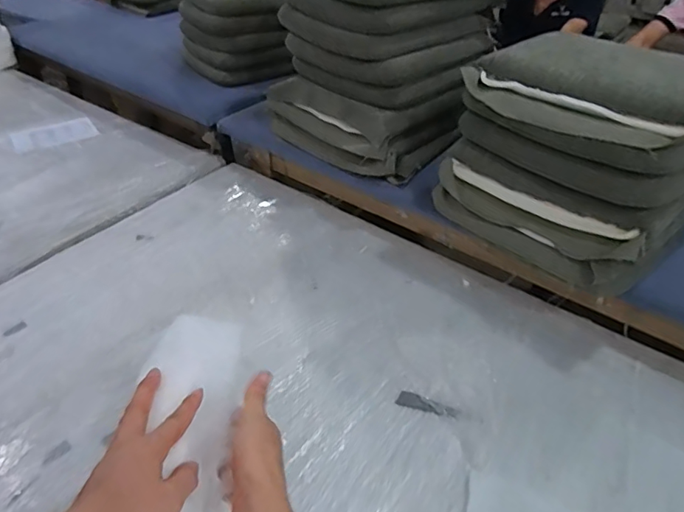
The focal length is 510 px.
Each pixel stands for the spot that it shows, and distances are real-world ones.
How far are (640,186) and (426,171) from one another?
1.757ft

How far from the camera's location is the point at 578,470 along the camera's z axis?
0.930m

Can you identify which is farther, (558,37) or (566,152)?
(558,37)

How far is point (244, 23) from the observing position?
5.751ft

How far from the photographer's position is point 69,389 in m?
1.003

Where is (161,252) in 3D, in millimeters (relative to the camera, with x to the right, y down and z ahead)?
(-484, -11, 1328)

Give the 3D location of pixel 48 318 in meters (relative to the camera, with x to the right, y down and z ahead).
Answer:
(-0.684, 0.145, 1.139)

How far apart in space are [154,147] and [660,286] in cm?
157.8

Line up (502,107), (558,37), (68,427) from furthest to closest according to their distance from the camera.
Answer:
(558,37)
(502,107)
(68,427)

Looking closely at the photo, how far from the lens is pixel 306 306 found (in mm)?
1208

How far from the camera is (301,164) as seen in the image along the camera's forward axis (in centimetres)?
159.5

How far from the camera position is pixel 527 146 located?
1.039 meters

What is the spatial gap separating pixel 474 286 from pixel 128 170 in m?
1.145

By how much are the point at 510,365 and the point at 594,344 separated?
0.214 meters

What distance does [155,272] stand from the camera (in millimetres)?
1261

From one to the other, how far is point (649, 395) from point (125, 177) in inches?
58.93

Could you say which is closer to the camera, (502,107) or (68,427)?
(68,427)

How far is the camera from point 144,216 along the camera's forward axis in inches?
56.84

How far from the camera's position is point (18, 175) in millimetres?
1650

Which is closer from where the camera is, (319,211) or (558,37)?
(558,37)

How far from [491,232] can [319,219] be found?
0.492 meters

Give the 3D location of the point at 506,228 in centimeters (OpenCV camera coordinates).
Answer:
(34.7, -6.3, 113.1)

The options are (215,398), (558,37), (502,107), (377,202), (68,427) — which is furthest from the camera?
(377,202)
